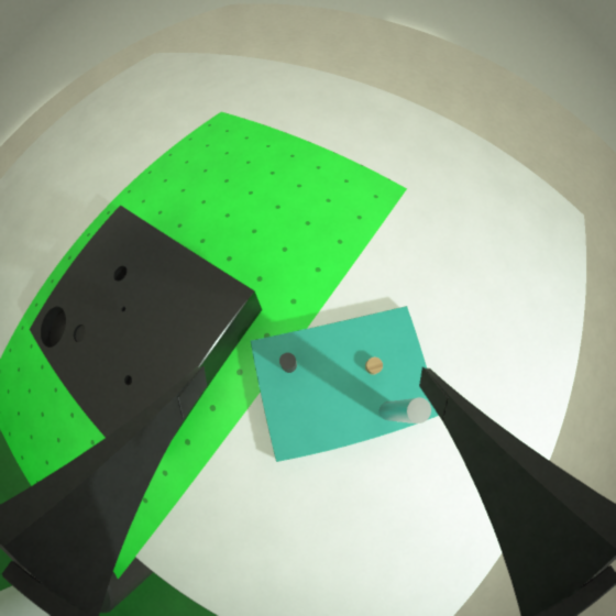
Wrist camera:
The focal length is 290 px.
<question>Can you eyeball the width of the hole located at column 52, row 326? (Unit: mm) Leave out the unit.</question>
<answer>40</answer>
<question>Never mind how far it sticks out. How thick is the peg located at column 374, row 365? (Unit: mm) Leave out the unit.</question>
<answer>13</answer>
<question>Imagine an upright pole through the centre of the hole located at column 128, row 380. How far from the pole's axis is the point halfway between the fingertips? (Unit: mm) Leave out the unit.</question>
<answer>136</answer>
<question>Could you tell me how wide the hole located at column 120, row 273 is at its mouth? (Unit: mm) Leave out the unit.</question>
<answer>15</answer>
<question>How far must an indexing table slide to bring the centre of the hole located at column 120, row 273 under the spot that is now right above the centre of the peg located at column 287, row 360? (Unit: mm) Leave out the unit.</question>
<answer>163</answer>
